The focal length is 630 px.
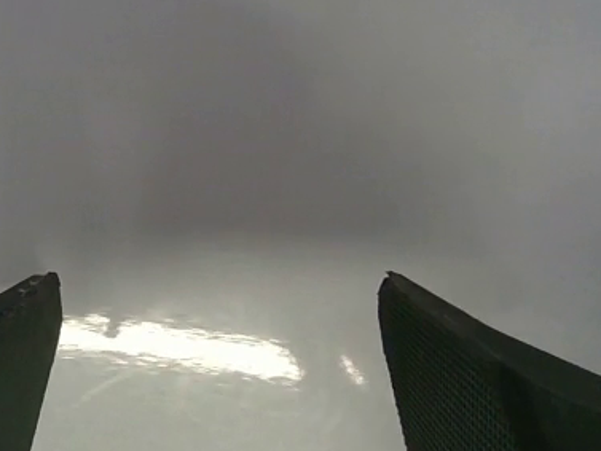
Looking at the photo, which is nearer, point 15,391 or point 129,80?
point 15,391

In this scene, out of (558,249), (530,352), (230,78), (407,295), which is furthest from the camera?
(558,249)

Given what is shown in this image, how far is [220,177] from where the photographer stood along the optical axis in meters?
0.158

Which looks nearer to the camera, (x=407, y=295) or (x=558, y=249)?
(x=407, y=295)

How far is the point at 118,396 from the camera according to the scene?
168 millimetres

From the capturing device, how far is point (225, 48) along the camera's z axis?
0.148 m

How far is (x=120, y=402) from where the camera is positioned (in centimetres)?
16.9

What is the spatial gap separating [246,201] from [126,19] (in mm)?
54

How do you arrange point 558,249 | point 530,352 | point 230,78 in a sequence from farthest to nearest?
1. point 558,249
2. point 230,78
3. point 530,352

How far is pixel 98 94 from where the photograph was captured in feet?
0.466

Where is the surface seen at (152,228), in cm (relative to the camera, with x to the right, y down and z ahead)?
(-3.8, 0.1, 15.6)

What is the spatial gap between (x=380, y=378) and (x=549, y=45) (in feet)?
0.347

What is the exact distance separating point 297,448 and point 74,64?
128 millimetres

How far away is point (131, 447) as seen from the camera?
17.4 centimetres

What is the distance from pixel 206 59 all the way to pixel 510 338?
0.091 meters

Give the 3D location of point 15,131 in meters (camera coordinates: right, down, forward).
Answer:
(-0.067, -0.022, 0.138)

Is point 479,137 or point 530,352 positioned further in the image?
point 479,137

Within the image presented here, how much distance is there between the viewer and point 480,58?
17.1cm

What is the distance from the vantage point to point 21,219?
0.475 feet

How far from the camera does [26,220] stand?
0.145 meters

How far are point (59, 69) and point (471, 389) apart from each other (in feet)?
0.356

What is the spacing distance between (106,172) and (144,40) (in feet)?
0.109

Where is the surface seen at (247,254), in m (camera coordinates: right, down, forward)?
(-0.014, 0.008, 0.167)
